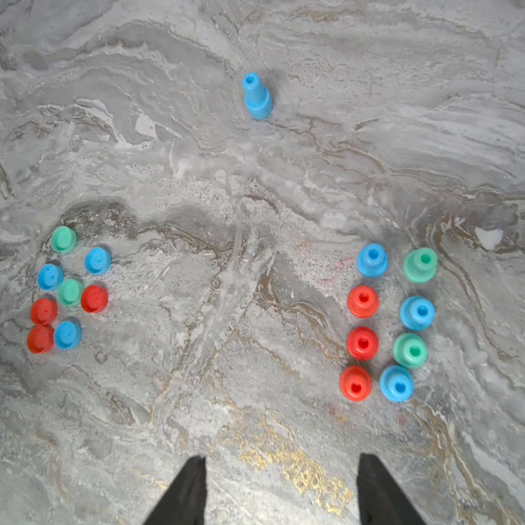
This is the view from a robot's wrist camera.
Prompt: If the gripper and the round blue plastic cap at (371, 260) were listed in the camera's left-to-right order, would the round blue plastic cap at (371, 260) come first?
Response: No.

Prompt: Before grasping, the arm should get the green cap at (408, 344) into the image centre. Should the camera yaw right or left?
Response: Right.

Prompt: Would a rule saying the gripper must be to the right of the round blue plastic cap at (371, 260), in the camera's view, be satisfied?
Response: No.

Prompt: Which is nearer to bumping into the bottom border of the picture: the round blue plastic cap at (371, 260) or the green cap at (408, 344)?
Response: The green cap.

